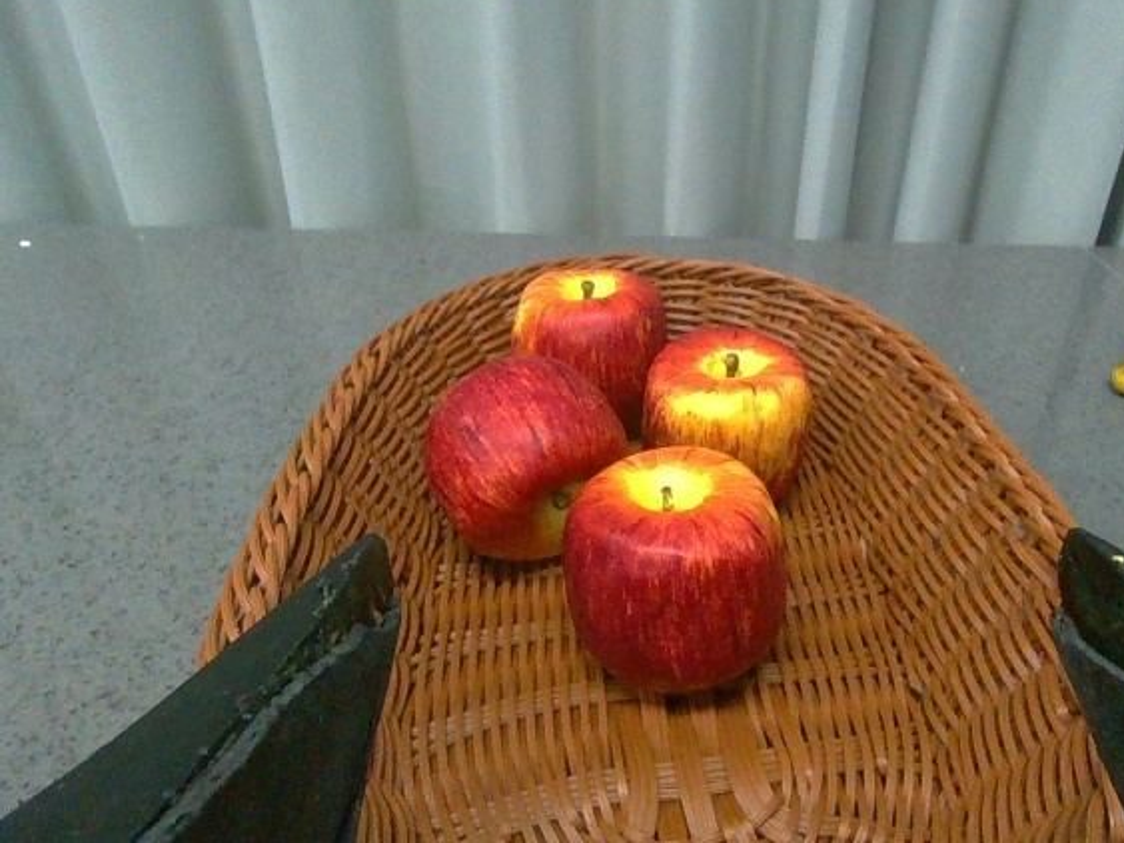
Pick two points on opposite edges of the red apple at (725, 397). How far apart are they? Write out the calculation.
Physical size ≈ 6.3 cm
Opposite edges: (651, 366), (805, 432)
Apparent size = √((805 − 651)² + (432 − 366)²) = 168 px
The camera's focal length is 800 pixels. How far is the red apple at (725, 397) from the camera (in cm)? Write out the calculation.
Distance from the camera = focal length × physical size ÷ apparent size = 800 × 6.3 ÷ 168 = 30.0 cm
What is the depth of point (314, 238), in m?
0.623
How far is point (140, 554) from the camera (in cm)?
31.5
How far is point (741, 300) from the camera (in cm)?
39.4
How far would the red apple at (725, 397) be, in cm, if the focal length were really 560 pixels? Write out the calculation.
Distance from the camera = focal length × physical size ÷ apparent size = 560 × 6.3 ÷ 168 = 21.0 cm
